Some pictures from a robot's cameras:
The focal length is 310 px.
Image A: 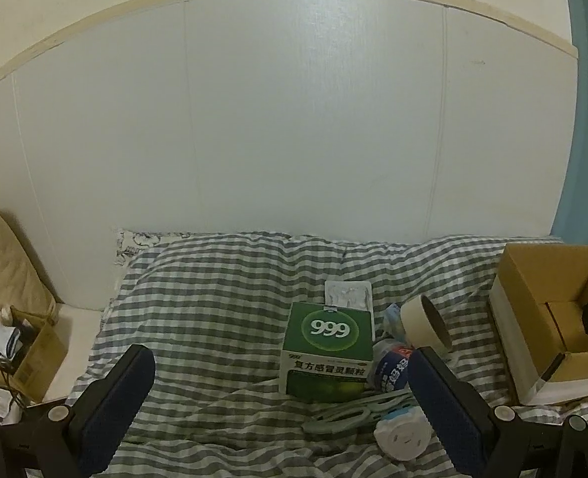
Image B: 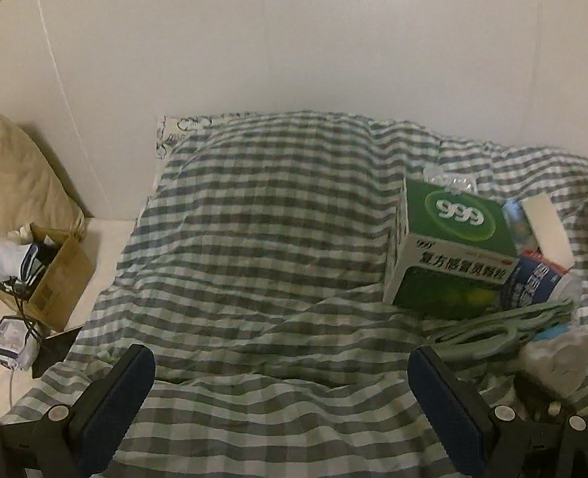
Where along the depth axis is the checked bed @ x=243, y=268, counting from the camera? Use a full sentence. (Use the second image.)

The distance from the camera to the checked bed @ x=243, y=268 is 26.4 cm.

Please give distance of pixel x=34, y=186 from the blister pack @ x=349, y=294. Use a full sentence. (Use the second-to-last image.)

The distance separating pixel x=34, y=186 and the blister pack @ x=349, y=294 is roughly 64.2 cm.

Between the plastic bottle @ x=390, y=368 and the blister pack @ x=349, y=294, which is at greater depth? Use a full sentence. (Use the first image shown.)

Between the plastic bottle @ x=390, y=368 and the blister pack @ x=349, y=294, the object deeper in the scene is the blister pack.

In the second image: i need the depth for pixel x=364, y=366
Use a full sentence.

Measured from the camera, pixel x=364, y=366 is 18.9 cm away.

